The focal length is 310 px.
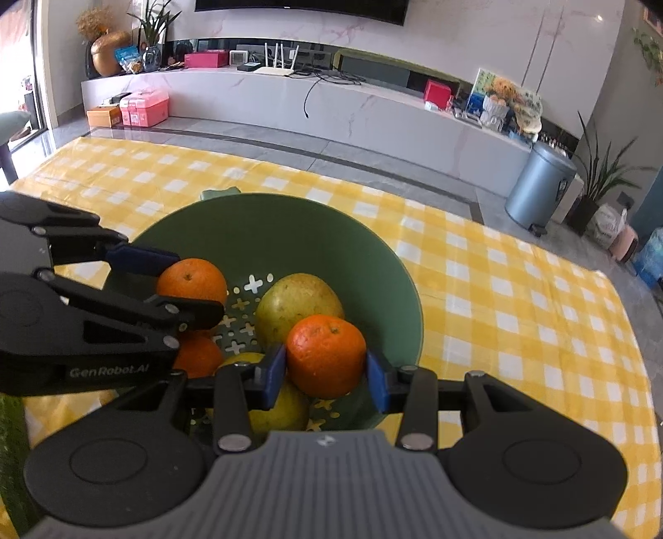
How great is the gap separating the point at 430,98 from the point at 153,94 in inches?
62.19

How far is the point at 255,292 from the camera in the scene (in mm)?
271

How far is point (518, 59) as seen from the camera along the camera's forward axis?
3.566 ft

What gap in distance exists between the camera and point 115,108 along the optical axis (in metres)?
1.396

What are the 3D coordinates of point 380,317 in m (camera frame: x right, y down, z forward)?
(0.038, 0.027, 0.214)

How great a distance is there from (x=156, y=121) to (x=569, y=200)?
7.912 feet

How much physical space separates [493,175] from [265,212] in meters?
1.527

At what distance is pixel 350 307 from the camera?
24.3 centimetres

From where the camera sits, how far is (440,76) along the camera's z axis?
1.339m

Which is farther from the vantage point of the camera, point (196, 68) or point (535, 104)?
point (196, 68)

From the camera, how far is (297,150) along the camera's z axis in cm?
137.9

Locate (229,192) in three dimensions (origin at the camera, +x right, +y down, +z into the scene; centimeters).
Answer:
(-7.7, -6.8, 23.1)

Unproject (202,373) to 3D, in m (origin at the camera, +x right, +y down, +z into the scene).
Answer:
(-0.075, 0.057, 0.172)

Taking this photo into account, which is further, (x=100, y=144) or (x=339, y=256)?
(x=100, y=144)

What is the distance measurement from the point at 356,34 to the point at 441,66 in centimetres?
48.2

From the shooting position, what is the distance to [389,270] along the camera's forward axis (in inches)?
8.36

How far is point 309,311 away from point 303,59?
173.3 cm

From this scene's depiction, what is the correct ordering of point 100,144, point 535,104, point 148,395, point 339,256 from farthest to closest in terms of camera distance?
point 535,104
point 100,144
point 339,256
point 148,395

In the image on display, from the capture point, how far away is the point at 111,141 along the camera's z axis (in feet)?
1.491

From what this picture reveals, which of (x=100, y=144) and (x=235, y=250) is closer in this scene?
(x=235, y=250)

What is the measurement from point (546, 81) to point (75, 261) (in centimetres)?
195.9

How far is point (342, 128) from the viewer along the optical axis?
1.438 m

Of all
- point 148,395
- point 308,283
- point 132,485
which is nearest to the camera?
point 132,485
